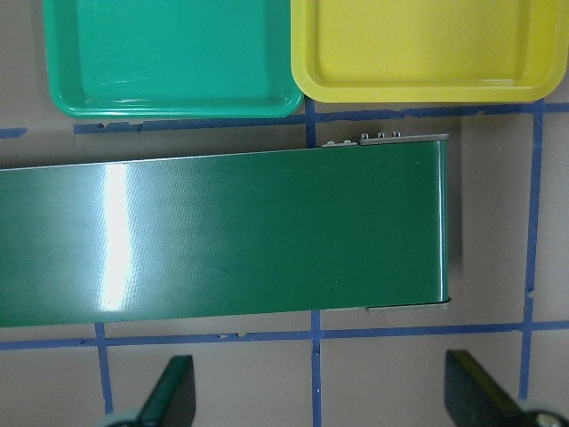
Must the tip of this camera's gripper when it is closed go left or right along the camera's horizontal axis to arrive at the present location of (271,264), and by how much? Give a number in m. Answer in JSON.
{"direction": "left", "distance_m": 0.025}

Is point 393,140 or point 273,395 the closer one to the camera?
point 393,140

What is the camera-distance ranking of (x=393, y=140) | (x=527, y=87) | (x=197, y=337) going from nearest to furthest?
1. (x=393, y=140)
2. (x=527, y=87)
3. (x=197, y=337)

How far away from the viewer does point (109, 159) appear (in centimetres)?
43.8

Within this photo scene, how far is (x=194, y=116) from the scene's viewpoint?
1.332 feet

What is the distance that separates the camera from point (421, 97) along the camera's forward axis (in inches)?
15.60

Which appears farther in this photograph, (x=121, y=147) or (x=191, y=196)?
(x=121, y=147)

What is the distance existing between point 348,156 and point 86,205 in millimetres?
241

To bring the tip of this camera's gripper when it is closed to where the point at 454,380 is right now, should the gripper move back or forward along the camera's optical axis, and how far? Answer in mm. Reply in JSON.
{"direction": "back", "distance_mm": 24}

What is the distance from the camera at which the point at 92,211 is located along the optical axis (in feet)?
1.238

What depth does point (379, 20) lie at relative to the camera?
410 mm

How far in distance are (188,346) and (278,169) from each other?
24.0 cm

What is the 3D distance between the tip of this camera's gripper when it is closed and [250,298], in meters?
0.231

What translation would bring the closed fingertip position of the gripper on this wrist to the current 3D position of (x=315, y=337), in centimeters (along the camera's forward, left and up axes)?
(30.6, -2.1, -8.2)

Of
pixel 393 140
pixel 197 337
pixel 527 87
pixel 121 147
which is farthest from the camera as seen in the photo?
pixel 197 337

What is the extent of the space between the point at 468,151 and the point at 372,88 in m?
0.126

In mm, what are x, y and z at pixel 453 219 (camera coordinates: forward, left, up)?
(443, -179, -6)

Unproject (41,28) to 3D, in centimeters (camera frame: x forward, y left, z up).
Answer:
(41.7, 24.9, 18.7)

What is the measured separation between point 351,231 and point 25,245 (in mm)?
301

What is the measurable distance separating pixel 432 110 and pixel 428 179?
0.098m

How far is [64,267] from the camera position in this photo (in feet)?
1.262

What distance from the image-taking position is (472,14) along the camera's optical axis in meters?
0.408

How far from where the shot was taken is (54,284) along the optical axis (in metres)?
0.387

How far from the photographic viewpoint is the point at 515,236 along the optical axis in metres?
0.446

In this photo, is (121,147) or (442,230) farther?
(121,147)

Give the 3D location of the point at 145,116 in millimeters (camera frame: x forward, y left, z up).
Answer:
(405, 138, 95)

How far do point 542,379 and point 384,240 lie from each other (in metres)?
0.282
